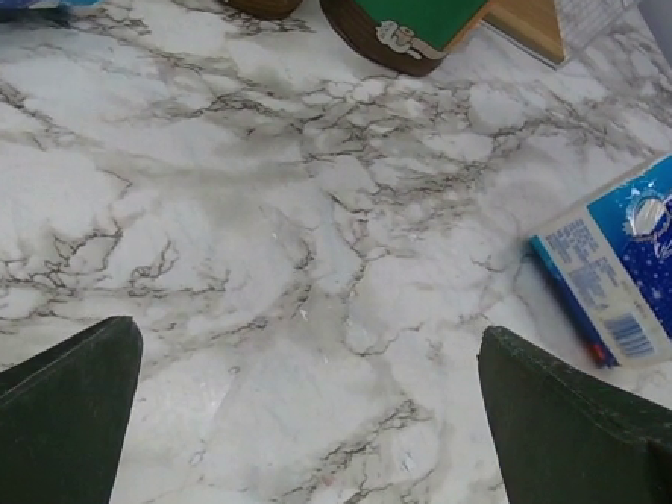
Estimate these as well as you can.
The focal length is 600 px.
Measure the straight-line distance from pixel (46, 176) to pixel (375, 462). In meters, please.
Approximately 0.210 m.

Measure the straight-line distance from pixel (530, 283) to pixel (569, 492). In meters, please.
Approximately 0.347 m.

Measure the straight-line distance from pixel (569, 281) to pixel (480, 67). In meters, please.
Approximately 0.213 m.

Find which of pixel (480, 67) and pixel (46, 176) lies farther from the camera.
Pixel (480, 67).

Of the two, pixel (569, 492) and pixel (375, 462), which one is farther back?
Pixel (375, 462).

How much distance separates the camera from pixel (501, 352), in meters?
Approximately 0.126 m.

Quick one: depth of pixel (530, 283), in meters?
Approximately 0.422 m.

